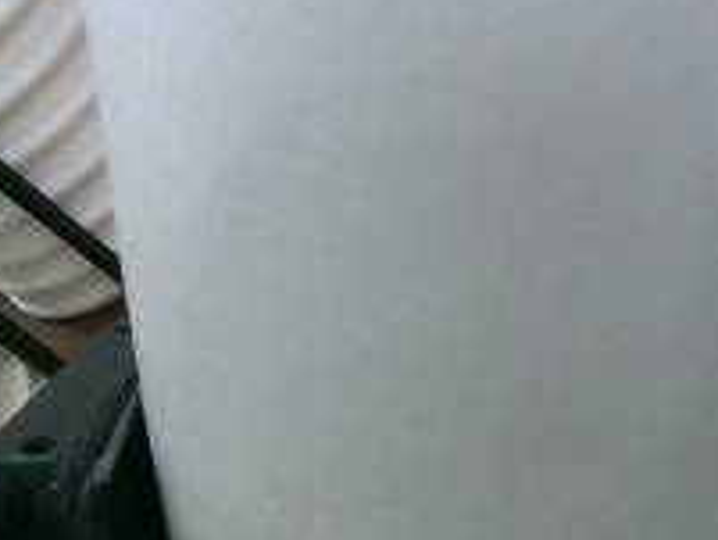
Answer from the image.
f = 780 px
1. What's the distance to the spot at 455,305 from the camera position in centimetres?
4.6 cm.
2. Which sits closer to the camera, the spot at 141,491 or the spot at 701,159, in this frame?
The spot at 701,159.
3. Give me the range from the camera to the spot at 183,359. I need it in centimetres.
5.5 cm.
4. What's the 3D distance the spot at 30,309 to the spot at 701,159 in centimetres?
24.1 cm.
